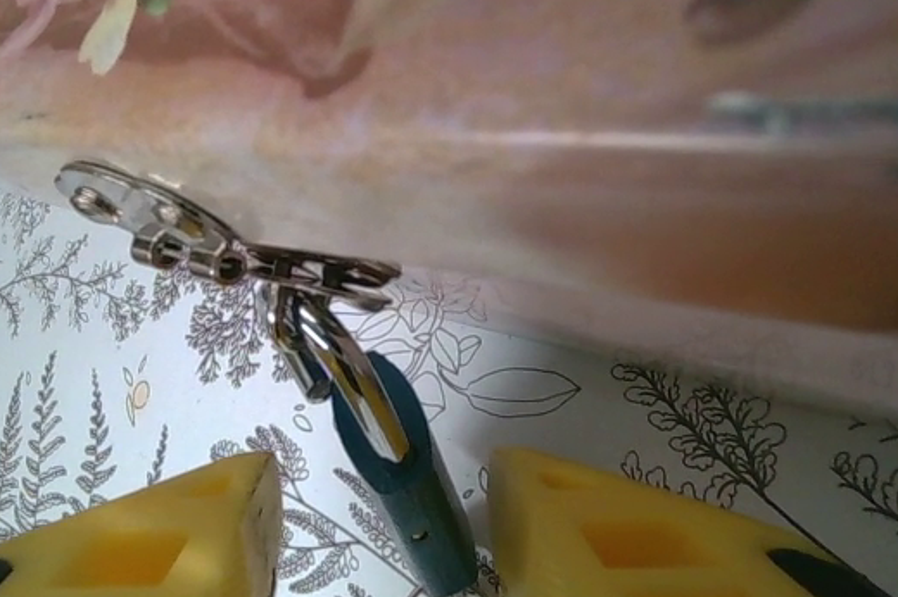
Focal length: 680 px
| required fingertip move to reach the padlock at pixel x=406, y=473 | 0.2 cm right, 0.9 cm up, 0.8 cm back. |
